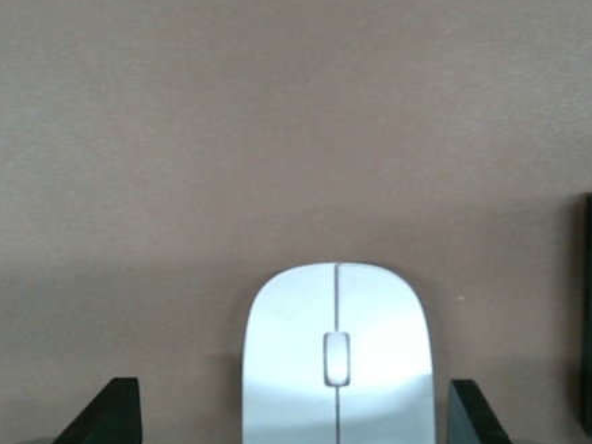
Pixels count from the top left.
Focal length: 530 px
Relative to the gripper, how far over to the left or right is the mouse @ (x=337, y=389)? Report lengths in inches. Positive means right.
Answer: +0.5
